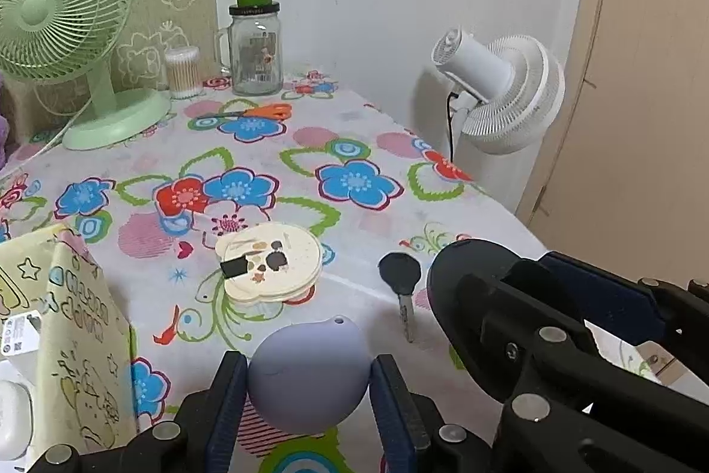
(1) Pulling the green desk fan toward the side edge of the photo it's farthest from: left or right?
Solution: right
(2) Right or left: which direction should I push the green desk fan to close its gap with the photo's centre line?
Solution: right
